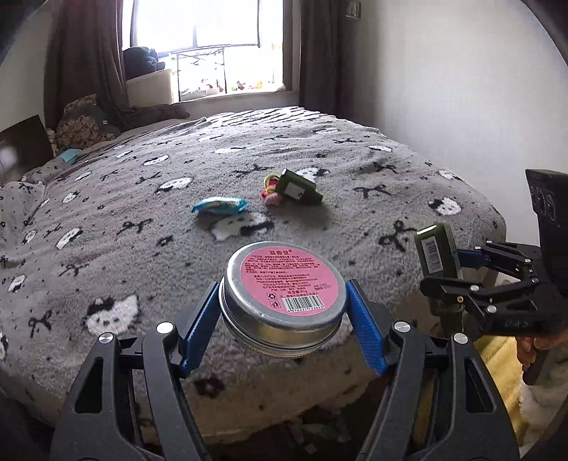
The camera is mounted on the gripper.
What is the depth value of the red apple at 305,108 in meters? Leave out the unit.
Not visible.

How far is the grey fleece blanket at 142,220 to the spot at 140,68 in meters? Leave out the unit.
1.636

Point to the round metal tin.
284,284

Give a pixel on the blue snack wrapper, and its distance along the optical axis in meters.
219,205, 0.346 m

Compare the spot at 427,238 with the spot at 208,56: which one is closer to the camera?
spot at 427,238

